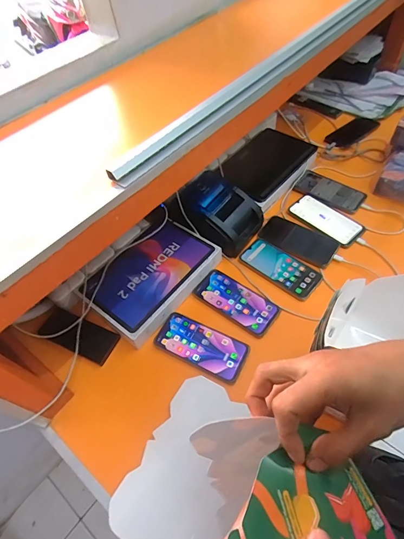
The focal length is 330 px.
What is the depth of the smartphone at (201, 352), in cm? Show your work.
Edges: (162, 326), (242, 366)
True span across the view ≈ 16.8 cm
Span in pixels = √((242 - 162)² + (366 - 326)²) = 89 px
Depth = focal length · true span / span in pixels = 330 · 16.8 / 89 = 62.3 cm
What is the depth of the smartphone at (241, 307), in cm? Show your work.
Edges: (203, 279), (271, 325)
True span across the view ≈ 16.5 cm
Span in pixels = √((271 - 203)² + (325 - 279)²) = 82 px
Depth = focal length · true span / span in pixels = 330 · 16.5 / 82 = 66.4 cm
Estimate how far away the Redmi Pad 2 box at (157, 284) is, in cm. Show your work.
Edges: (194, 233), (109, 324)
True span across the view ≈ 25.9 cm
Span in pixels = √((194 - 109)² + (324 - 233)²) = 125 px
Depth = focal length · true span / span in pixels = 330 · 25.9 / 125 = 68.4 cm
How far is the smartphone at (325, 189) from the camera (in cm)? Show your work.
Edges: (299, 180), (361, 206)
True span across the view ≈ 16.9 cm
Span in pixels = √((361 - 299)² + (206 - 180)²) = 67 px
Depth = focal length · true span / span in pixels = 330 · 16.9 / 67 = 83.2 cm
